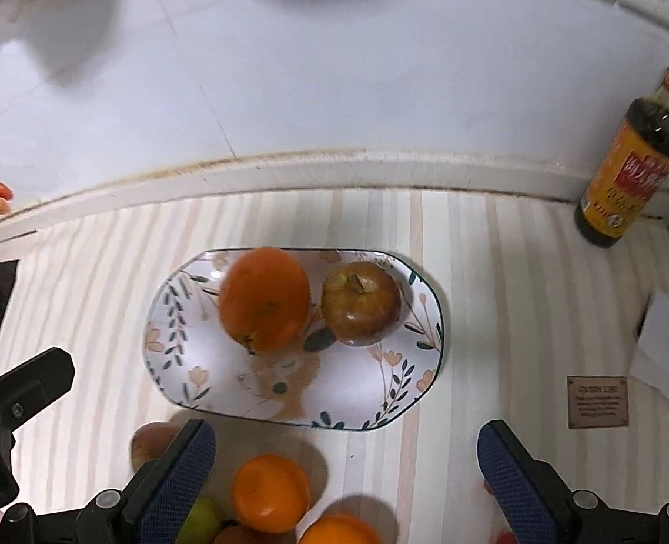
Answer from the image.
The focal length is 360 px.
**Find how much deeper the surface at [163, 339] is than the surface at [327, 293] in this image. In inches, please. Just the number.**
1.8

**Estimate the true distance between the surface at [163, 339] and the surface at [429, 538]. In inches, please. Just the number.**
11.7

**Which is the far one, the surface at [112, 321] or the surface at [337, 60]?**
surface at [112, 321]

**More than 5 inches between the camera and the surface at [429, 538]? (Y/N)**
Y

